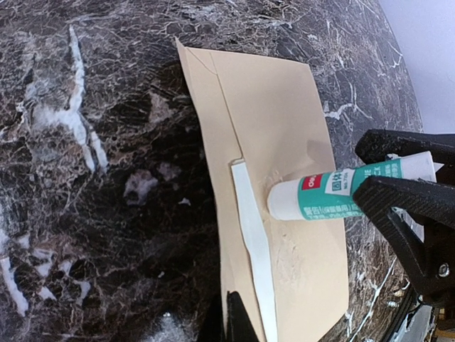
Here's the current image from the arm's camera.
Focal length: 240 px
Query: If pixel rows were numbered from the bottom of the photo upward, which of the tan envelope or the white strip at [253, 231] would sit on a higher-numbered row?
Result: the tan envelope
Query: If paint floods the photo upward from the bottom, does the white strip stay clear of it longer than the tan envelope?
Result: no
